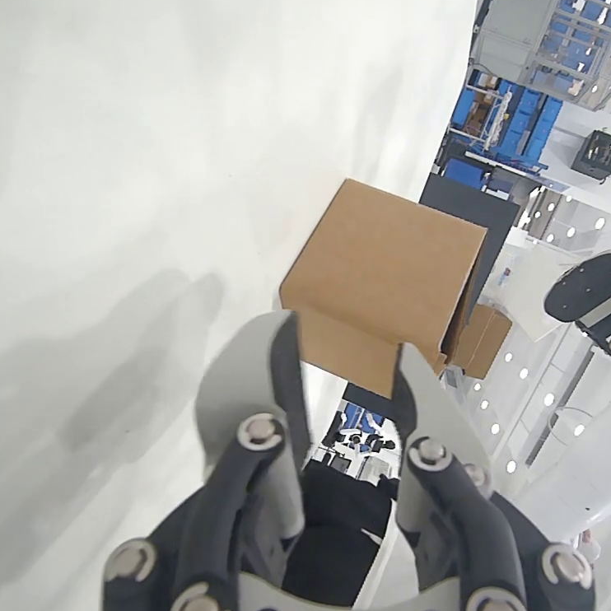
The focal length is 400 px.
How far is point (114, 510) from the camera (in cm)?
12.4
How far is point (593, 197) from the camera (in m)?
6.810
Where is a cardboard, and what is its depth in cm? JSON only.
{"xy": [384, 272], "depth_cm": 18.1}
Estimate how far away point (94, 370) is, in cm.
9.1
